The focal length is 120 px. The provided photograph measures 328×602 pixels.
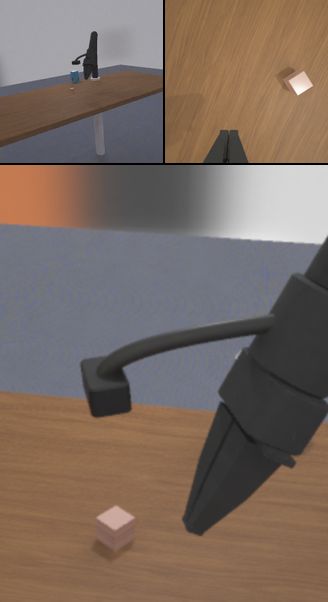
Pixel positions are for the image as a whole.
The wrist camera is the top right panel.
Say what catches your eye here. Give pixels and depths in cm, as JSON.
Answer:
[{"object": "block", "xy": [297, 82], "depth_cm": 18.3}]

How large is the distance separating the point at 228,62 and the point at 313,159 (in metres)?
0.240

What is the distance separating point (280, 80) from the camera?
0.689ft

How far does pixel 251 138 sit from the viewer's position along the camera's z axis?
219 millimetres

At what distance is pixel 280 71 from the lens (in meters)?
0.208

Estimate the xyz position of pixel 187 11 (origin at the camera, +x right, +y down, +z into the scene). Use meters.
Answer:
(-0.101, -0.121, 0.196)

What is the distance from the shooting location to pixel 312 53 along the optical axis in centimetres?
20.7

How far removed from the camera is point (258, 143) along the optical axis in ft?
0.722

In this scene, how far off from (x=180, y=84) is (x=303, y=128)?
0.786 ft

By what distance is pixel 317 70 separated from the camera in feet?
0.688

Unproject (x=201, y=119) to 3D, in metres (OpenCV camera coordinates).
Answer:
(-0.085, 0.071, 0.214)

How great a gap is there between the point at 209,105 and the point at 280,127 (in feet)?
0.449

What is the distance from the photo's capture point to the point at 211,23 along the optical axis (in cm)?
19.8

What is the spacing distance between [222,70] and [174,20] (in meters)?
0.119

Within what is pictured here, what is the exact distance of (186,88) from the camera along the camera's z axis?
20.8 cm
